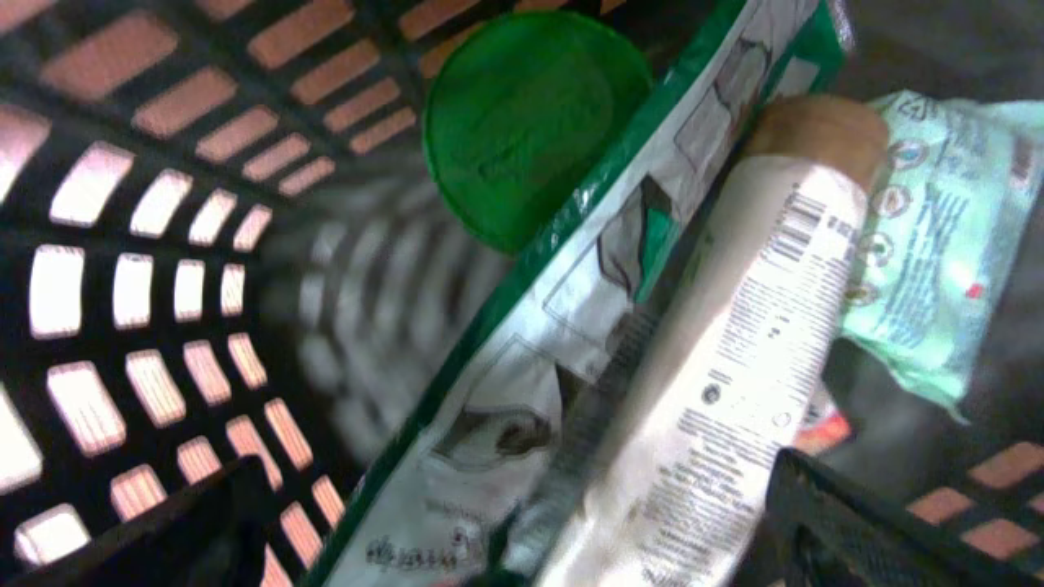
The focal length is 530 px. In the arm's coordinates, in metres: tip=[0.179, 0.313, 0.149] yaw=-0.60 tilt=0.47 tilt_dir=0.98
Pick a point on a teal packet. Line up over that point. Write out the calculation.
Teal packet: at (958, 186)
Where the gripper would land: (520, 434)
Error right in the picture ≈ 0.158 m
Error up in the picture ≈ 0.075 m
Picture right, in the arm's axes = (cos(yaw), sin(yaw)) = (cos(-0.60), sin(-0.60)) = (0.825, -0.565)
Picture up, in the arm's axes = (-sin(yaw), cos(yaw)) = (0.565, 0.825)
Move = error right × picture right + error up × picture up = 0.158 × (0.825, -0.565) + 0.075 × (0.565, 0.825) = (0.173, -0.027) m
New position = tip + move = (0.179, 0.313) + (0.173, -0.027) = (0.352, 0.286) m
Distance to move = √(0.173² + (-0.027)²) = 0.175 m
Lined up already (within 0.02 m)? 0.175 ≥ 0.02, so no
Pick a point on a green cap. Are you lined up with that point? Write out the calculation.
Green cap: at (542, 87)
Where the gripper would land: (520, 434)
Error right in the picture ≈ 0.004 m
Error up in the picture ≈ 0.089 m
Picture right, in the arm's axes = (cos(yaw), sin(yaw)) = (cos(-0.60), sin(-0.60)) = (0.825, -0.565)
Picture up, in the arm's axes = (-sin(yaw), cos(yaw)) = (0.565, 0.825)
Move = error right × picture right + error up × picture up = 0.004 × (0.825, -0.565) + 0.089 × (0.565, 0.825) = (0.054, 0.071) m
New position = tip + move = (0.179, 0.313) + (0.054, 0.071) = (0.233, 0.384) m
Distance to move = √(0.054² + 0.071²) = 0.089 m
Lined up (within 0.02 m)? 0.089 ≥ 0.02, so no
